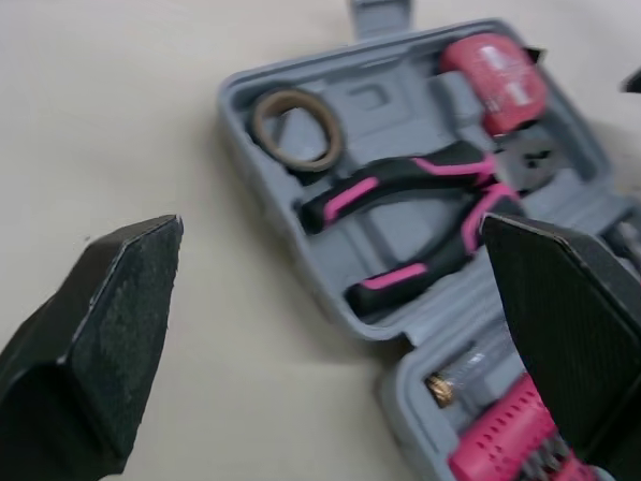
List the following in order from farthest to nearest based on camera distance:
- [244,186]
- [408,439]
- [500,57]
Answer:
1. [500,57]
2. [244,186]
3. [408,439]

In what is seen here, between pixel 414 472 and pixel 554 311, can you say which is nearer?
pixel 554 311

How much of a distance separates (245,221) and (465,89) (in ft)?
0.463

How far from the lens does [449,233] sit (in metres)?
0.180

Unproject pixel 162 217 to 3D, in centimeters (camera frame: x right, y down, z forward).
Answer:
(-3.7, -0.5, 9.7)

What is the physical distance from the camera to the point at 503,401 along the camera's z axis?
6.05 inches

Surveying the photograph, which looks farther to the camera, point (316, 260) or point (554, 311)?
point (316, 260)

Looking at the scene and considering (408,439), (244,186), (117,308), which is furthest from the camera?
(244,186)

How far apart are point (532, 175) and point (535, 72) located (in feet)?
0.222

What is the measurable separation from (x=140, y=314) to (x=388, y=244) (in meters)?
0.115

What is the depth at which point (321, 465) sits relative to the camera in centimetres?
13.5

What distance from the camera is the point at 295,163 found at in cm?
16.7

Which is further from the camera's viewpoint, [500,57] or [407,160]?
[500,57]

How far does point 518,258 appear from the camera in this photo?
83 millimetres

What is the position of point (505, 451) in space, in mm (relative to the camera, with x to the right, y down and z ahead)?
(62, 71, 142)

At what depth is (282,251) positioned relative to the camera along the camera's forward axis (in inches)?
6.48

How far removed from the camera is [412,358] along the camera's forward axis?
143mm

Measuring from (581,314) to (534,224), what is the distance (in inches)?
0.87

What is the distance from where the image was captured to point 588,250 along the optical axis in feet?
0.225

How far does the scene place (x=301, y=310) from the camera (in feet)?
0.511

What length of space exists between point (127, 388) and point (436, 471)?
10.3 cm

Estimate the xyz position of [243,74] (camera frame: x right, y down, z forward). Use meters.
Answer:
(-0.032, -0.069, 0.172)

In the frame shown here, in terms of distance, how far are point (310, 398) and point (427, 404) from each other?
38 millimetres
